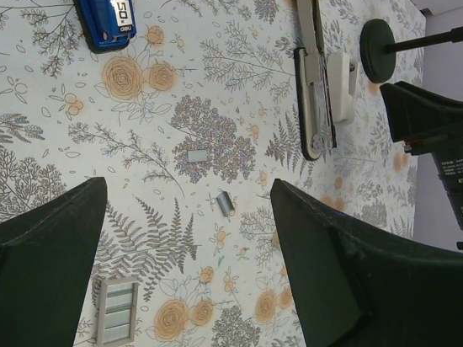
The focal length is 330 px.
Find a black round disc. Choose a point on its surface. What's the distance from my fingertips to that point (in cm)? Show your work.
Where the fingertips would meet: at (189, 188), depth ≈ 14.9 cm
Black round disc: at (377, 34), depth ≈ 57.5 cm
Ahead = object depth − fingertip depth = 57.5 − 14.9 = 42.6 cm
Right of the fingertips ≈ 32.8 cm
Down from the fingertips ≈ -21.7 cm
Straight-line distance = √(ahead² + right² + down²) = √(42.6² + 32.8² + (-21.7)²) = 58.0 cm
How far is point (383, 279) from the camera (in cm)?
6.4
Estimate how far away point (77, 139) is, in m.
0.270
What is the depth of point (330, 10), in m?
0.508
